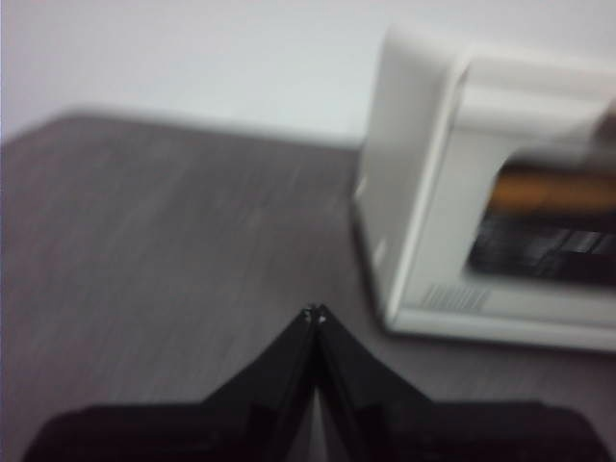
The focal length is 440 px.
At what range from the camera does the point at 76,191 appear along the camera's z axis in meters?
0.460

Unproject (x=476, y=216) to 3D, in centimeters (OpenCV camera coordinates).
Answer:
(9.0, -0.9, 24.4)

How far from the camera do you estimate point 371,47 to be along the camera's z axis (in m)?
0.667

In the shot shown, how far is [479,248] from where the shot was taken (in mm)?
255

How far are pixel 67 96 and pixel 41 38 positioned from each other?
91 mm

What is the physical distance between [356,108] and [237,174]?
0.265 meters

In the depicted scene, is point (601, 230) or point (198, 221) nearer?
point (601, 230)

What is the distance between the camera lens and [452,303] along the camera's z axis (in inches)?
10.94

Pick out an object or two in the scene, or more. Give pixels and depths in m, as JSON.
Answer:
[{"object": "corn", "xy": [553, 190], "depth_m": 0.236}, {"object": "table", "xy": [145, 241], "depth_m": 0.392}]

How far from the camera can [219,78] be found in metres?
0.700

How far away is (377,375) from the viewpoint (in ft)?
0.288

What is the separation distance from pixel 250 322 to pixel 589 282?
22.2cm

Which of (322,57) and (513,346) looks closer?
(513,346)

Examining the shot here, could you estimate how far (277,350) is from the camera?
0.099m

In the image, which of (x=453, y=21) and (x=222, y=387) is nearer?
(x=222, y=387)

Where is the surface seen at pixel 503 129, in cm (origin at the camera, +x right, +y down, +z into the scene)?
(9.4, -5.1, 21.9)

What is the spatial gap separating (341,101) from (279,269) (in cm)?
41.9

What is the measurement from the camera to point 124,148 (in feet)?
1.918
